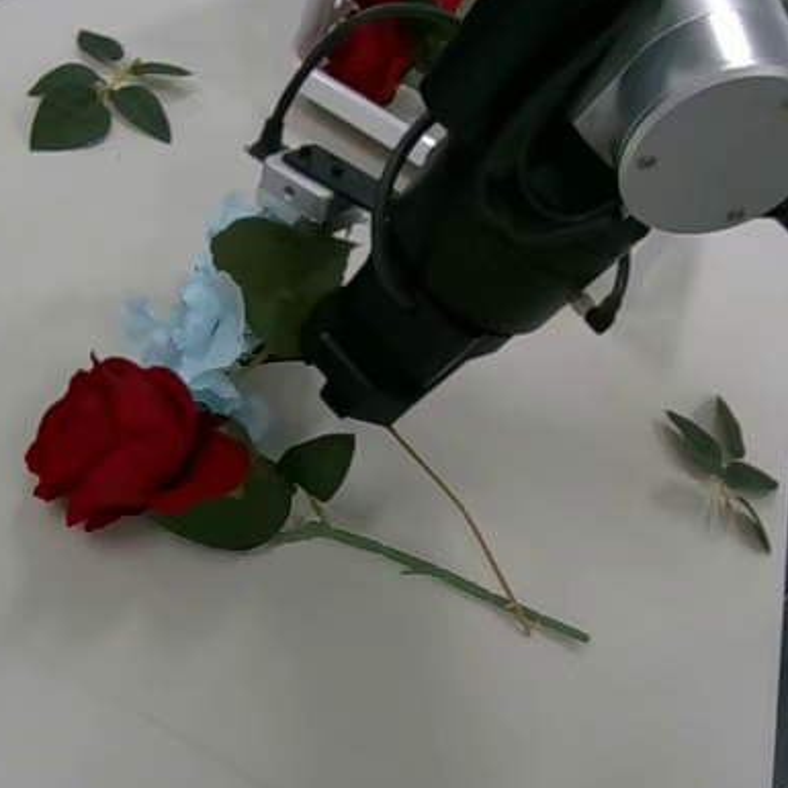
If an editor dragged the two together until they overlapped, respecting occlusion by depth, which of the broad green leaf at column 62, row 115 or the red flower at column 113, row 439 would get covered?
the broad green leaf
Does the broad green leaf sit sideways between the blue flower at column 205, row 330 and the image's left edge?
yes
Does a band rising from the image's bottom edge touch the blue flower at column 205, row 330 before it touches the broad green leaf?
yes
Knock the blue flower at column 205, row 330 into the broad green leaf: which way does the broad green leaf go on camera, left or right?
left
